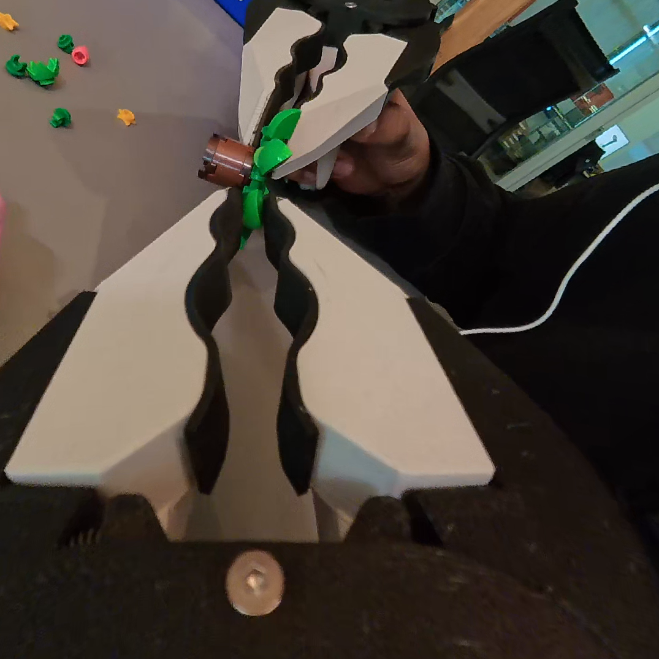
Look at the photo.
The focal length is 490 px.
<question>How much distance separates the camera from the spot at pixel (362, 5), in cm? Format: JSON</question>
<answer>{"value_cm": 21.5}</answer>
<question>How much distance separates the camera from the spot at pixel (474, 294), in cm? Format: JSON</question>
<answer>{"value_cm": 38.2}</answer>
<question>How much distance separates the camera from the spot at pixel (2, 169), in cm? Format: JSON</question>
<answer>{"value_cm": 15.6}</answer>
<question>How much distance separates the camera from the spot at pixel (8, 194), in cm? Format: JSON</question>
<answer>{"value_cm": 15.4}</answer>
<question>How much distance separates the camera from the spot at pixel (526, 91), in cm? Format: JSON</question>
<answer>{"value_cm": 173.1}</answer>
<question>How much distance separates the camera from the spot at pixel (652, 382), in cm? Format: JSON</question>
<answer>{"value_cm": 23.8}</answer>
